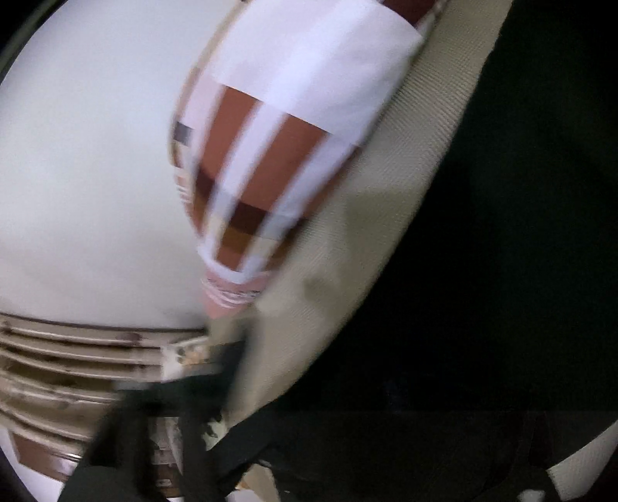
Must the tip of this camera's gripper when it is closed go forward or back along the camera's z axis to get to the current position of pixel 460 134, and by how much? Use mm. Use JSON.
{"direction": "back", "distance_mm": 27}

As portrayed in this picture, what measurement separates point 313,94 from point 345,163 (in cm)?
6.0

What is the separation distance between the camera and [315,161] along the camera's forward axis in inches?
6.28

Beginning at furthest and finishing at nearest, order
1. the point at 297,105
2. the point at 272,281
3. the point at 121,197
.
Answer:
the point at 121,197, the point at 272,281, the point at 297,105

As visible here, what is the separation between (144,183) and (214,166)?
0.936ft

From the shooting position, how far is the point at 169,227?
47.1 cm

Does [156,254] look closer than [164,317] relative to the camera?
Yes

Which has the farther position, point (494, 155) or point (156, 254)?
point (156, 254)

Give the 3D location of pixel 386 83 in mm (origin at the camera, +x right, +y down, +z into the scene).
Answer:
(51, -119, 119)

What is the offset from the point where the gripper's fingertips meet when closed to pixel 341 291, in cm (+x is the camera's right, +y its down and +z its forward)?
(2.5, -1.3, 5.8)

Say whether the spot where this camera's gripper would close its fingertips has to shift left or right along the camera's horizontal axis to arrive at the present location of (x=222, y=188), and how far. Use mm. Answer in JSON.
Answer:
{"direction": "left", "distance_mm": 76}

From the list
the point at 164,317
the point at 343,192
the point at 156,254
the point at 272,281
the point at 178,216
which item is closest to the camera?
the point at 343,192

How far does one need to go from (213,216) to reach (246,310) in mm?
217

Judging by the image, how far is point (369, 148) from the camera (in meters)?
0.163

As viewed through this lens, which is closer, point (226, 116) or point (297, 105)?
point (297, 105)

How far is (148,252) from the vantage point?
52.2 centimetres

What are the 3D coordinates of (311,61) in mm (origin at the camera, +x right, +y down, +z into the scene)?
(1, -128, 112)

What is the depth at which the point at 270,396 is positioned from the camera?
0.982 feet

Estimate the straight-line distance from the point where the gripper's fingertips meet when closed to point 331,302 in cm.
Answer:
7.0

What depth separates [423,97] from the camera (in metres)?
0.119

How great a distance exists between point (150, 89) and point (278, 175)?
0.888ft

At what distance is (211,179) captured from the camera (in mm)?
193

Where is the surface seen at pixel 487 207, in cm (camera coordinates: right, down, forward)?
(8.9, -2.7, 9.2)

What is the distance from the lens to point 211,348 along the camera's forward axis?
2.336 feet

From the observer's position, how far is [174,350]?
0.809 meters

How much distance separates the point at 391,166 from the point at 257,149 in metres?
0.096

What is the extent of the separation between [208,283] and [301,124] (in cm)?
24.6
